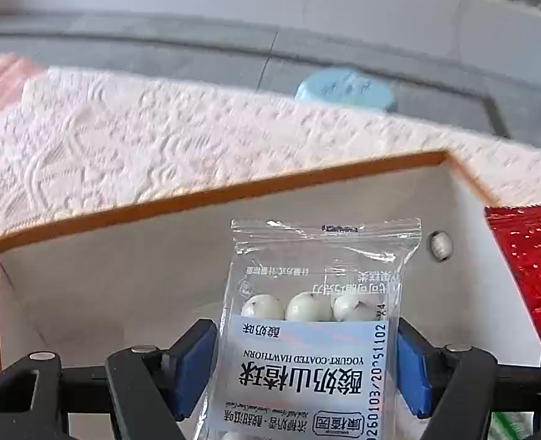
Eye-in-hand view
Prompt: At what distance from the camera does pixel column 141, row 266 appear (millimeters)? Tell me briefly.
Response: 270 mm.

Prompt: Depth to pixel column 485, row 53, please. (in millimeters) Tell me briefly.
Response: The camera is 1546 mm from pixel column 485, row 53.

Prompt: depth of pixel column 253, row 432
(in millimeters) Tell me briefly.
Response: 123 mm or so.

